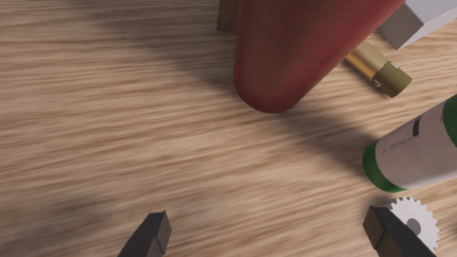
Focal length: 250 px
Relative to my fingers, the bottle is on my right.
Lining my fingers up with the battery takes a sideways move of 10.3 cm right.
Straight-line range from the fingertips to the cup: 9.0 cm.
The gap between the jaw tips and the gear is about 12.7 cm.
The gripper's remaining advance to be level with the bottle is 3.1 cm.
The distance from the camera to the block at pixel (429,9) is 22.7 cm.
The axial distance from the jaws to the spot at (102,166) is 4.2 cm.
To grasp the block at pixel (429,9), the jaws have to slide right.
